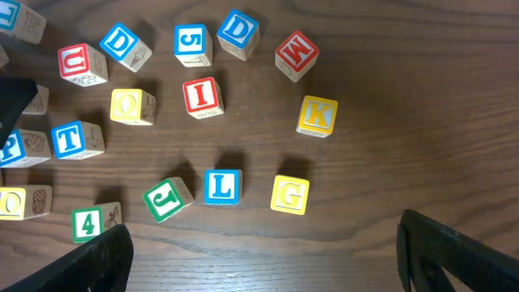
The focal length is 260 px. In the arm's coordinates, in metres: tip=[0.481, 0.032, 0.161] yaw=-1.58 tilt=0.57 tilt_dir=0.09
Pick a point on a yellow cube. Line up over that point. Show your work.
Yellow cube: pixel (290, 186)
Spot straight below the gripper: (267, 204)
Gap right in the picture ~ 0.021 m
Gap up in the picture ~ 0.017 m
Picture right, in the arm's axes = (cos(yaw), sin(yaw)) = (cos(-1.58), sin(-1.58)) = (-0.009, -1.000)
Picture up, in the arm's axes = (-sin(yaw), cos(yaw)) = (1.000, -0.009)
Move = gap right * picture right + gap up * picture up = 0.021 * (-0.009, -1.000) + 0.017 * (1.000, -0.009) = (0.017, -0.021) m
Target = tip + move = (0.481, 0.032) + (0.017, -0.021) = (0.498, 0.011) m
Length of the move = sqrt(0.017**2 + (-0.021)**2) = 0.027 m
Lined up to begin with (within 0.02 m)? 0.027 >= 0.02, so no
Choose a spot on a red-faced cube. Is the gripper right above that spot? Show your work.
Red-faced cube: pixel (82, 61)
Spot straight below the gripper: (267, 204)
Gap right in the picture ~ -0.179 m
Gap up in the picture ~ 0.135 m
Picture right, in the arm's axes = (cos(yaw), sin(yaw)) = (cos(-1.58), sin(-1.58)) = (-0.009, -1.000)
Picture up, in the arm's axes = (-sin(yaw), cos(yaw)) = (1.000, -0.009)
Move = gap right * picture right + gap up * picture up = -0.179 * (-0.009, -1.000) + 0.135 * (1.000, -0.009) = (0.137, 0.178) m
Target = tip + move = (0.481, 0.032) + (0.137, 0.178) = (0.618, 0.210) m
Length of the move = sqrt(0.137**2 + 0.178**2) = 0.225 m
Lined up (within 0.02 m)? 0.225 >= 0.02, so no
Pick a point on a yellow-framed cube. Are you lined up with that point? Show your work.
Yellow-framed cube: pixel (134, 104)
Spot straight below the gripper: (267, 204)
Gap right in the picture ~ -0.124 m
Gap up in the picture ~ 0.092 m
Picture right, in the arm's axes = (cos(yaw), sin(yaw)) = (cos(-1.58), sin(-1.58)) = (-0.009, -1.000)
Picture up, in the arm's axes = (-sin(yaw), cos(yaw)) = (1.000, -0.009)
Move = gap right * picture right + gap up * picture up = -0.124 * (-0.009, -1.000) + 0.092 * (1.000, -0.009) = (0.093, 0.123) m
Target = tip + move = (0.481, 0.032) + (0.093, 0.123) = (0.574, 0.155) m
Length of the move = sqrt(0.093**2 + 0.123**2) = 0.154 m
Lined up (within 0.02 m)? 0.154 >= 0.02, so no
